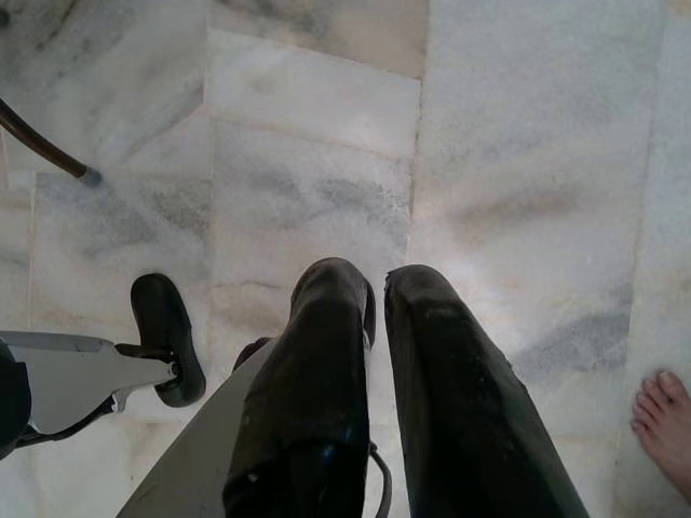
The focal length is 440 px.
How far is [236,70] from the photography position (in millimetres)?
625

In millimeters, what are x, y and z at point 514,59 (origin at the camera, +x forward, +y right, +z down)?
(615, 242, -280)

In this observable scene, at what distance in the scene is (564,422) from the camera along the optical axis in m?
0.634

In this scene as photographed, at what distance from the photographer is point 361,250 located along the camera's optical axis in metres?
0.629

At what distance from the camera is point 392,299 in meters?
0.088

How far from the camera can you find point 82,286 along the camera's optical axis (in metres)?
0.644

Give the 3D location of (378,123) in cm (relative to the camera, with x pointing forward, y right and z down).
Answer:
(62.2, 4.8, -19.0)

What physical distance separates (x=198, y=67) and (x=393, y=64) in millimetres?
283

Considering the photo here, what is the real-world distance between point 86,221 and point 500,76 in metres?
0.639

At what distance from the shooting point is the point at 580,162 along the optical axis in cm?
62.0

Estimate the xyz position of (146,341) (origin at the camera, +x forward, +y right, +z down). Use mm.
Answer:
(613, -281, 121)

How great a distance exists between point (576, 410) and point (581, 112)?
1.418 ft

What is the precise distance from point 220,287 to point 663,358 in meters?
0.652

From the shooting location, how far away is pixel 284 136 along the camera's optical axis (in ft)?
2.055

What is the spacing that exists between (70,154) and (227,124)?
0.780ft

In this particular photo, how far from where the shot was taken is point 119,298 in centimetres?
64.3

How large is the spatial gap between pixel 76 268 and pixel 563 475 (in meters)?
0.727

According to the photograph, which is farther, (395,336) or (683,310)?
(683,310)

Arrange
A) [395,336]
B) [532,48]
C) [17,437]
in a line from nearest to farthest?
[395,336]
[17,437]
[532,48]

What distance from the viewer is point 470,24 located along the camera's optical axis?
24.18 inches

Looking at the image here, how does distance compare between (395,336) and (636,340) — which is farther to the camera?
(636,340)

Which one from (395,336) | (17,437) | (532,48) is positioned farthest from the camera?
(532,48)

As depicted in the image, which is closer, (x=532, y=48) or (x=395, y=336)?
(x=395, y=336)
